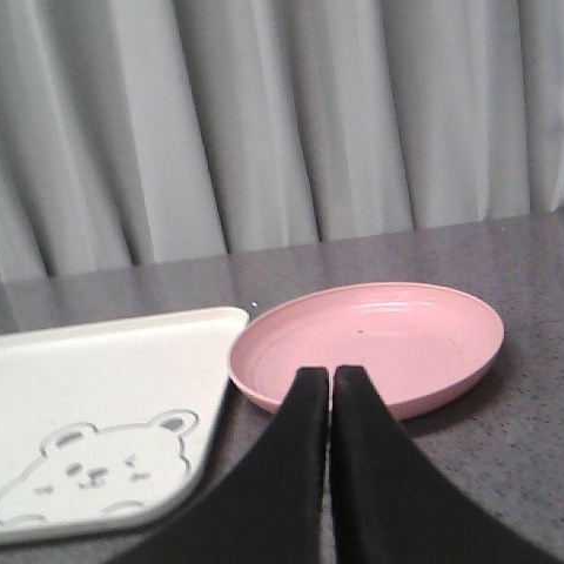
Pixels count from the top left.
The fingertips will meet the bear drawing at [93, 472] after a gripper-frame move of 14 centimetres to the left, 17 centimetres down and 18 centimetres forward.
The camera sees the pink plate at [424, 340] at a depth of 45 centimetres.
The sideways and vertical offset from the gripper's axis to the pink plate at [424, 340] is 7 centimetres to the right and 15 centimetres down.
